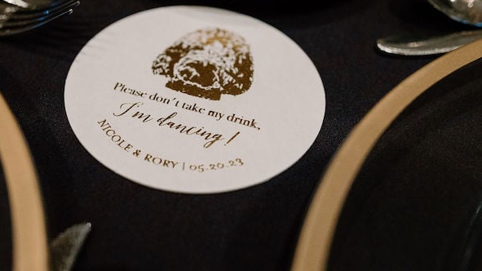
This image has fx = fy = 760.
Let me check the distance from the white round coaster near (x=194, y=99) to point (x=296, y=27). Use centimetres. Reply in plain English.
Measured in 3D, the distance from the white round coaster near (x=194, y=99) to point (x=296, y=27) is 6.2 centimetres.
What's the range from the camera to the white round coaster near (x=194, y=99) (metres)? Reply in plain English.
The z-distance from the camera to the white round coaster near (x=194, y=99) is 0.290 metres.
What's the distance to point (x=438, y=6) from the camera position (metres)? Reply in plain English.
The estimated depth of point (x=438, y=6) from the camera is 0.327 metres.
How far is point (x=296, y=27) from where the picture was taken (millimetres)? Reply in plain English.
The camera is separated from point (x=296, y=27) by 323 millimetres.
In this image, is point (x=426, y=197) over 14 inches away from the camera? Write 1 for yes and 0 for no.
0
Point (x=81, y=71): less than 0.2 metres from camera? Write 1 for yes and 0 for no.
0
